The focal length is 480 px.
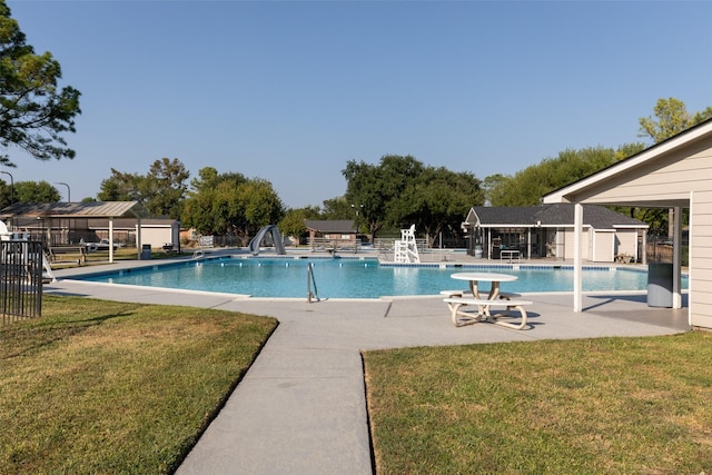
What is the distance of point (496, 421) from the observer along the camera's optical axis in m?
3.76

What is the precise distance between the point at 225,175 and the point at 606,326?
7187 centimetres

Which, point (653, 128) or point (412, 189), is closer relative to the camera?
point (653, 128)

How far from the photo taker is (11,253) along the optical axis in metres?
7.65

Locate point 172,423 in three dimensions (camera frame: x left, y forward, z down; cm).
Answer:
(139, 362, 141)

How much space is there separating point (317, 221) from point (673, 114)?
150 ft

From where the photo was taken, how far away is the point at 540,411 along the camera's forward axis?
13.1ft

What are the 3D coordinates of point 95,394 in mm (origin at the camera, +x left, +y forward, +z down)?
(2349, 4289, 1412)

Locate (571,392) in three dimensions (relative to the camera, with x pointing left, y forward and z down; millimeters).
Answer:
(-2028, 4488, 1457)

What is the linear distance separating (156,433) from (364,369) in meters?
2.42

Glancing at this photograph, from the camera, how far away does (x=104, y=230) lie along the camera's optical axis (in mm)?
50875

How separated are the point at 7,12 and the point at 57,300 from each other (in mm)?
21084

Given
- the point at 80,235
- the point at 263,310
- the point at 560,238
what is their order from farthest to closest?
1. the point at 80,235
2. the point at 560,238
3. the point at 263,310

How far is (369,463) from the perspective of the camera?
306 cm

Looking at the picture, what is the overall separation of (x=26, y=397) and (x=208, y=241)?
39880 mm

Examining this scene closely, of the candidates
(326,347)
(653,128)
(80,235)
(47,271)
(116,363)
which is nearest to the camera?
(116,363)

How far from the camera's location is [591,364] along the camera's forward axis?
545 centimetres

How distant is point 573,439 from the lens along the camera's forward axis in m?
3.45

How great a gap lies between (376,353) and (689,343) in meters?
4.36

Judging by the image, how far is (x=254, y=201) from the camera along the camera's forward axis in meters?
48.5

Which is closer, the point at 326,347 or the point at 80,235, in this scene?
the point at 326,347

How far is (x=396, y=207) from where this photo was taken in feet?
140

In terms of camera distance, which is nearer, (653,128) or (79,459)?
(79,459)
